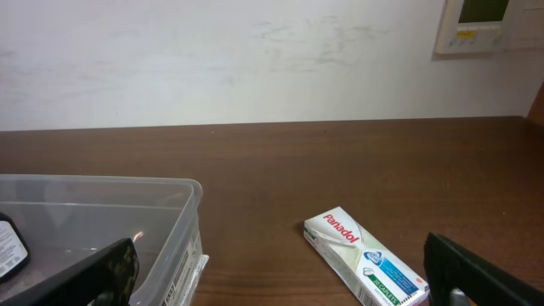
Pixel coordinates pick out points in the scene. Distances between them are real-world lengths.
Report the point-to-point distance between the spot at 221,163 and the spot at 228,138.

approx 9.7 centimeters

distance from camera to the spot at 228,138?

Roughly 56.6 centimeters from the viewpoint.

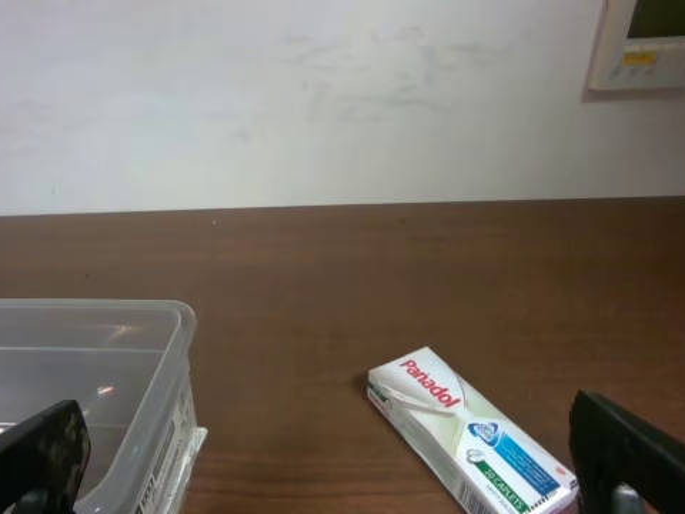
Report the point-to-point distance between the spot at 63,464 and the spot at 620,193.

approx 71.6 centimeters

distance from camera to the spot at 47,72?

Roughly 52.3 centimeters from the viewpoint.

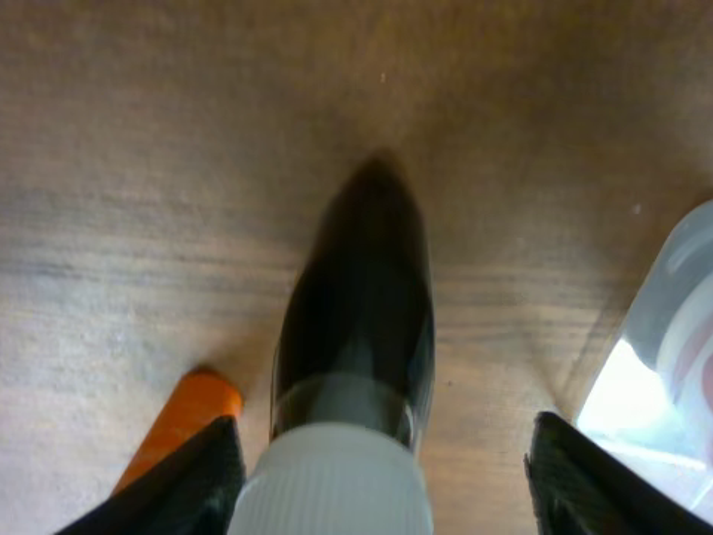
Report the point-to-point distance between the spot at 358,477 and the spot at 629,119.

approx 12.5 centimeters

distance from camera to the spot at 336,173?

Roughly 15.0 centimeters from the viewpoint.

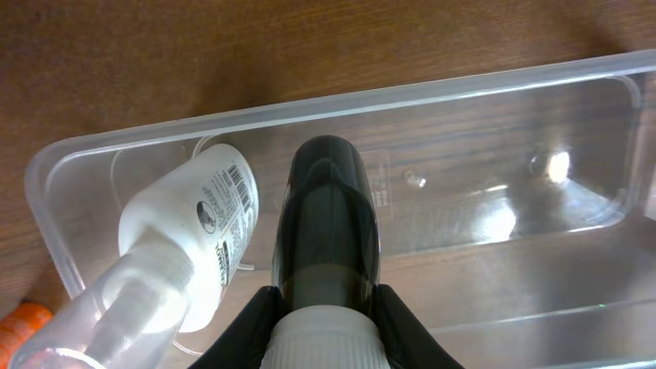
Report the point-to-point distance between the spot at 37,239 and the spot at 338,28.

approx 24.6 centimeters

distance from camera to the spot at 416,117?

Roughly 20.6 centimeters from the viewpoint.

